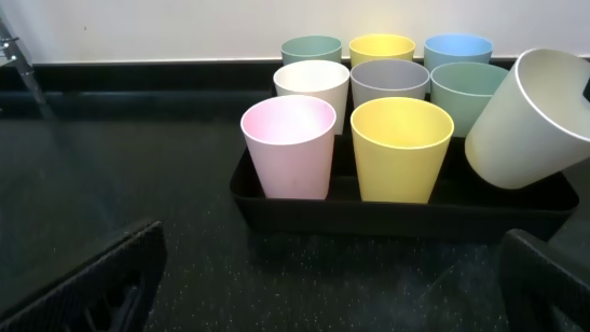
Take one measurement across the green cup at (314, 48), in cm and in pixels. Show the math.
Physical size ~ 7.2 cm
Edge pixels: (281, 50), (341, 48)
Size in pixels = sqrt((341 - 281)**2 + (50 - 48)**2) = 60 px
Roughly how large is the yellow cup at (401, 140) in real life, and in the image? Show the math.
Physical size ~ 8.4 cm
Edge pixels: (399, 202), (403, 98)
Size in pixels = sqrt((403 - 399)**2 + (202 - 98)**2) = 104 px
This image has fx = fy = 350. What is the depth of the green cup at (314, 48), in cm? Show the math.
Depth = focal length * physical size / size in pixels = 350 * 7.2 / 60 = 42.0 cm
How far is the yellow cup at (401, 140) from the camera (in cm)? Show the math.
Depth = focal length * physical size / size in pixels = 350 * 8.4 / 104 = 28.3 cm
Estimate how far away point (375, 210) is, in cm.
25.7
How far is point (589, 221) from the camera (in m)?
0.279
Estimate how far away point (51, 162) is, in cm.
40.6
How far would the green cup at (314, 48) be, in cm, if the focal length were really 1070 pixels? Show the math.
Depth = focal length * physical size / size in pixels = 1070 * 7.2 / 60 = 128.4 cm
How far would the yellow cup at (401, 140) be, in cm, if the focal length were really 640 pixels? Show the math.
Depth = focal length * physical size / size in pixels = 640 * 8.4 / 104 = 51.7 cm
